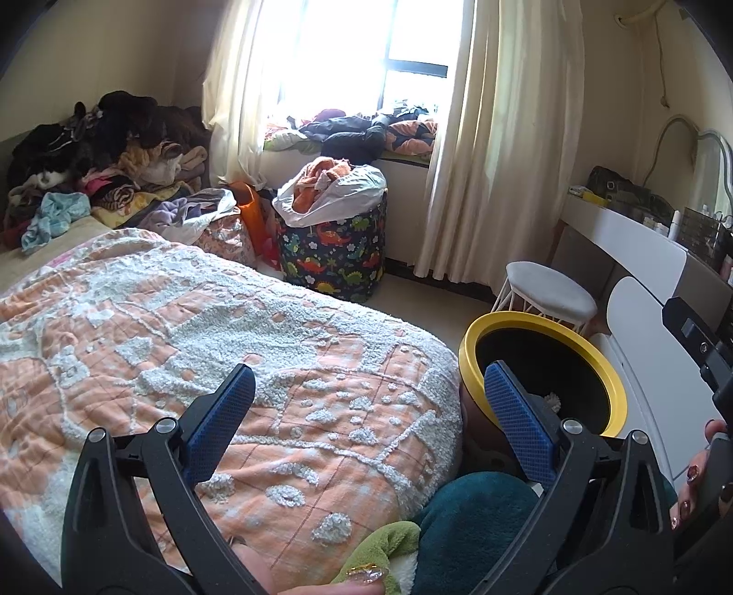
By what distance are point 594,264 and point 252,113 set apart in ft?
6.71

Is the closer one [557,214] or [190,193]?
[557,214]

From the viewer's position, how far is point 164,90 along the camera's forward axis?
1.42m

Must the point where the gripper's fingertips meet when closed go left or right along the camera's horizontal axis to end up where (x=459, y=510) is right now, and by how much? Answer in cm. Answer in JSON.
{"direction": "right", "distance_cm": 7.0}

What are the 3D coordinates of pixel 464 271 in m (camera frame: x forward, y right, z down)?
(1.352, 0.491, -0.103)

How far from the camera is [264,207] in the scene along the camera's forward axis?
1.56 meters

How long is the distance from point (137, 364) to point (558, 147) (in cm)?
150.9

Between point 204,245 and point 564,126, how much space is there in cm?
174.4

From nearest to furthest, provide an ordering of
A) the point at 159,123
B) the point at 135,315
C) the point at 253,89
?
the point at 135,315
the point at 159,123
the point at 253,89

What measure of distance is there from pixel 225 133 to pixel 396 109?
3.423 ft

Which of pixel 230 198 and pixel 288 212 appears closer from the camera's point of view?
pixel 288 212

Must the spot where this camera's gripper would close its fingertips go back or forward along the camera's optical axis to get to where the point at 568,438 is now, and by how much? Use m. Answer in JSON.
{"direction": "back", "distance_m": 0.075}

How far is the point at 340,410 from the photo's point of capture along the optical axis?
0.25 m

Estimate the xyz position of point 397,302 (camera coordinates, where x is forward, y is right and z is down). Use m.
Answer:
(1.371, 0.155, 0.052)

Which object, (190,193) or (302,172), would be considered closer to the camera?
(302,172)

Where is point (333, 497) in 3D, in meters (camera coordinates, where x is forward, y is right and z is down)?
(0.167, -0.024, 0.152)

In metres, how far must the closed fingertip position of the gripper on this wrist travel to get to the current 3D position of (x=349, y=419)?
0.14

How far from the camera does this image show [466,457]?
30.0cm

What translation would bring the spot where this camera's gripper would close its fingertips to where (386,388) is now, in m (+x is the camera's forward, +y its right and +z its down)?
(0.155, 0.022, 0.067)

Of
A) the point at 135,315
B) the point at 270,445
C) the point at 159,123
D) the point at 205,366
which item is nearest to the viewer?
the point at 270,445

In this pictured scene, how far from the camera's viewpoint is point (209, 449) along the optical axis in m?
0.07

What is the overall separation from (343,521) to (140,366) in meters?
0.25

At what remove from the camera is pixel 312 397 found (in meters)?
0.26

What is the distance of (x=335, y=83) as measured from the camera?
1787 mm

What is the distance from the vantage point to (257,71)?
1162mm

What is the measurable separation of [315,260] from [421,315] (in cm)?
54.4

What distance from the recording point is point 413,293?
4.770 feet
